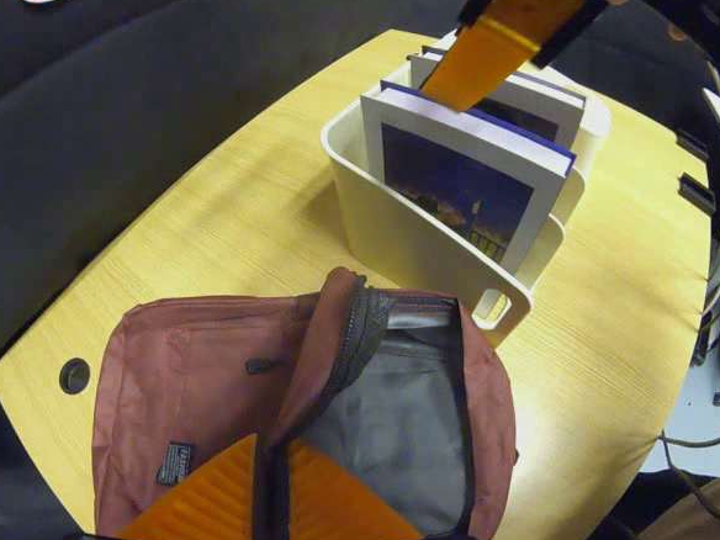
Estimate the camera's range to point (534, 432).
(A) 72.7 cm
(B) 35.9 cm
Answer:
B
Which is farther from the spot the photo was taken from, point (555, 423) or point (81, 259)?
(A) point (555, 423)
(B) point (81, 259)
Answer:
B
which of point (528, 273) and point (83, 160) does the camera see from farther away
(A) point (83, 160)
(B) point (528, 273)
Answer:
B
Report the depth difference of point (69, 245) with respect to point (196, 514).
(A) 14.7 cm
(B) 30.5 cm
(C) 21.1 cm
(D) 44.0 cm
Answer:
B
